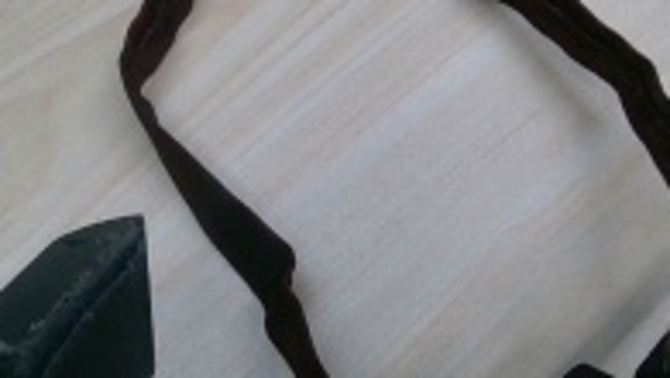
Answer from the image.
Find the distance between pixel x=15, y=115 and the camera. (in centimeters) Depth: 19 cm.
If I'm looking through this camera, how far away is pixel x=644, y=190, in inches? 6 in.
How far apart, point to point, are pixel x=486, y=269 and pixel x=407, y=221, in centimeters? Straight line: 2 cm.
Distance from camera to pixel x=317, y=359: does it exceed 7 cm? Yep.
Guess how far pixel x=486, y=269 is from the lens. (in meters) That's 0.16 m.
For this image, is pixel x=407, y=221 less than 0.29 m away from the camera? Yep.
